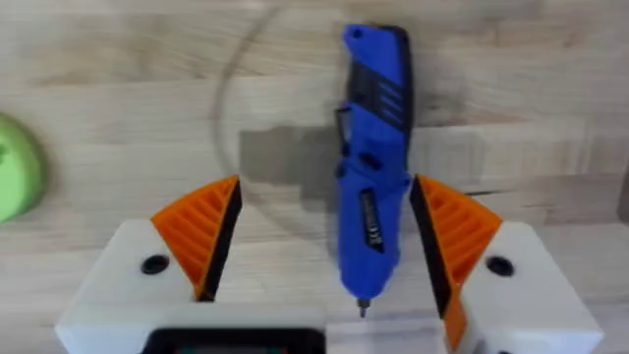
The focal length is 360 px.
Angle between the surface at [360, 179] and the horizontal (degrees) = 17
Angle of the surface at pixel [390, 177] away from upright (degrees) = 76
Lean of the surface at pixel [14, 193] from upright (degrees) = 88
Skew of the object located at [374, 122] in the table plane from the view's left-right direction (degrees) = 90
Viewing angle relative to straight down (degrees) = 17
